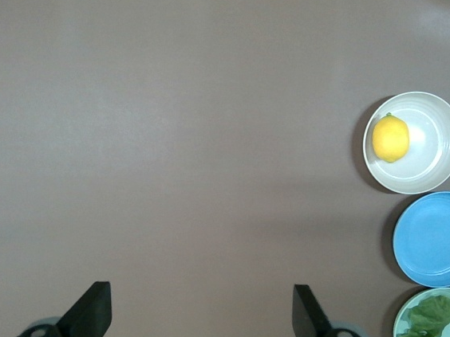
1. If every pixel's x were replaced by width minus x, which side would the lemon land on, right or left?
Left.
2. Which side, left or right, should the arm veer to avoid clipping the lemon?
Left.
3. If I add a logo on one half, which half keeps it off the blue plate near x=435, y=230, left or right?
Left.
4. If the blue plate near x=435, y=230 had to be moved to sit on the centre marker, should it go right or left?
Left.
